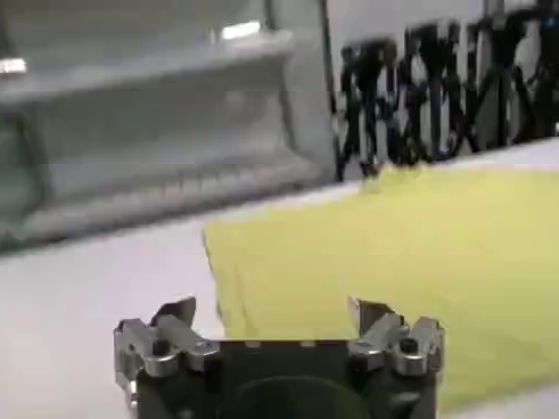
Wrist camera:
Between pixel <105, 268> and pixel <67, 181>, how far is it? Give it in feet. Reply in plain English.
I'd say 3.2 feet.
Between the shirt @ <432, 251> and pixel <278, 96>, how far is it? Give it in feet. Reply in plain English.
I'd say 3.6 feet.
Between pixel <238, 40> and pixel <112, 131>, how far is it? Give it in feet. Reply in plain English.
I'd say 1.8 feet.
